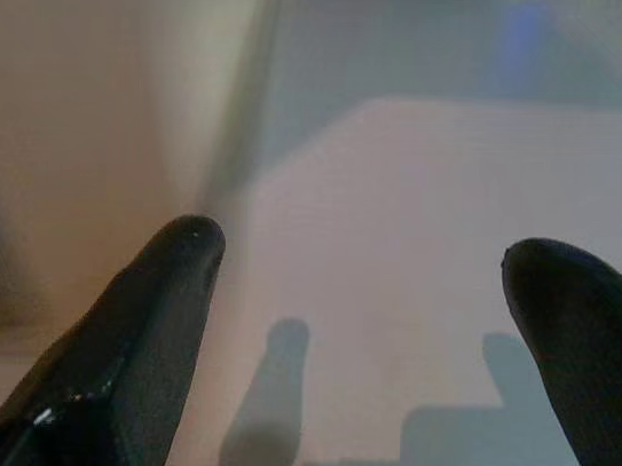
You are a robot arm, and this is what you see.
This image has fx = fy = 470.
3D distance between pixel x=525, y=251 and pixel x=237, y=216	150 millimeters
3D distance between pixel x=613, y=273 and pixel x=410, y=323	103 millimeters
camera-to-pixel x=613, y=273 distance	78 millimeters
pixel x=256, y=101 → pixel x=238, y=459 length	245 millimeters
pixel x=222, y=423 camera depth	148 millimeters
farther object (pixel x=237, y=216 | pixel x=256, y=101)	pixel x=256, y=101
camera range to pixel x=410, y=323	176 millimeters
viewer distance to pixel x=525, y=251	95 millimeters
